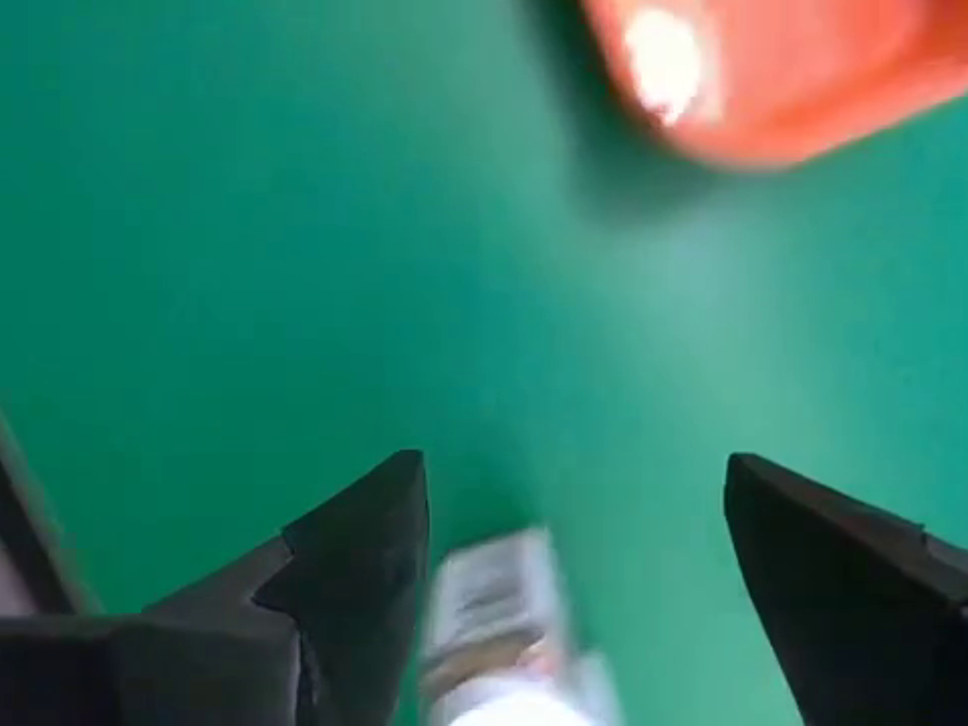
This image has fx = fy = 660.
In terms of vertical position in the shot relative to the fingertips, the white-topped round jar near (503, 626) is further down.
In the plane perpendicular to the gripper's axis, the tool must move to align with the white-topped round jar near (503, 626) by 0.016 m left and 0.088 m down.
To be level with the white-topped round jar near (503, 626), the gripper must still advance 0.062 m.
